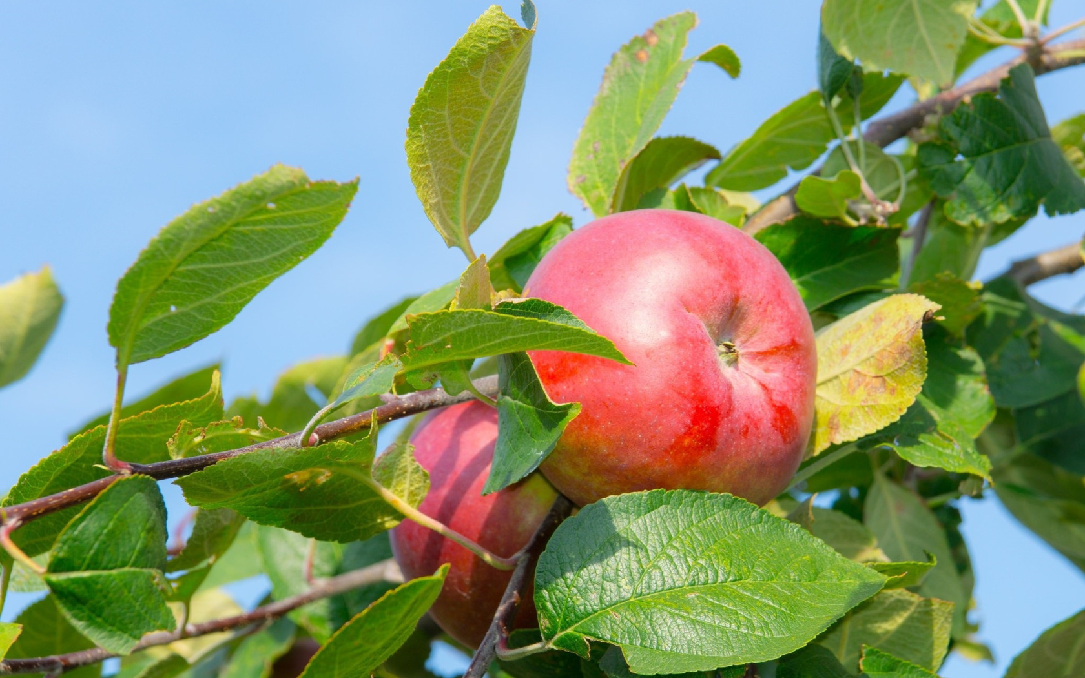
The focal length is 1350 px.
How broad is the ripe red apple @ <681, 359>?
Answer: 7.7cm
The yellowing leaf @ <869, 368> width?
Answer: 3.2cm
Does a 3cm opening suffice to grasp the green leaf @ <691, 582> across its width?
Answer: No
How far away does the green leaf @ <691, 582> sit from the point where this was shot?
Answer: 32.9cm
